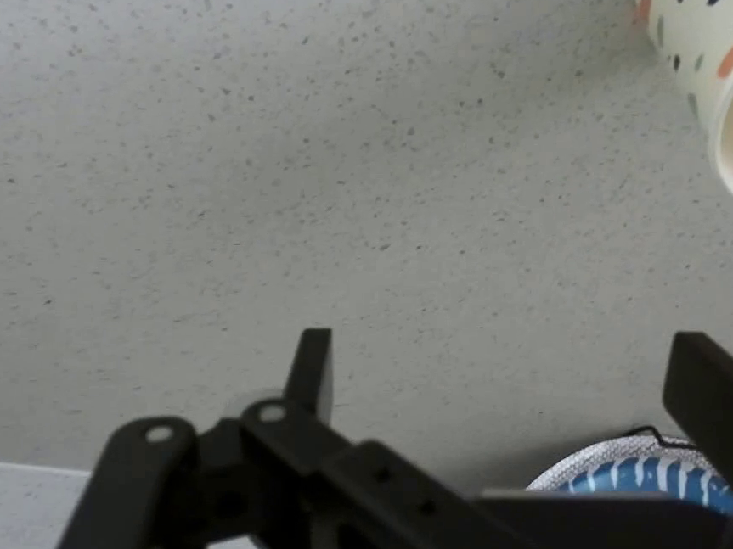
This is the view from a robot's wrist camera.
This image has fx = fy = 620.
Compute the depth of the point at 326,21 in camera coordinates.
275 millimetres
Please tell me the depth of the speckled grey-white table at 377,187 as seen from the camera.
342 millimetres
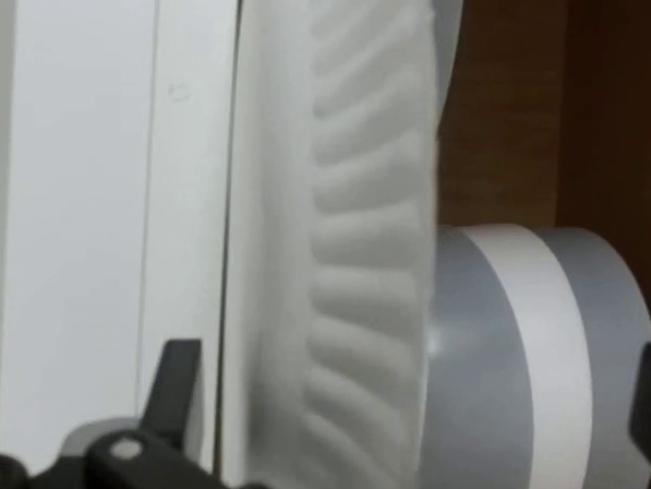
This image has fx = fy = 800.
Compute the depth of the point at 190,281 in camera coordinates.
186 millimetres
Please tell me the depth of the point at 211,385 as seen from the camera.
186 millimetres
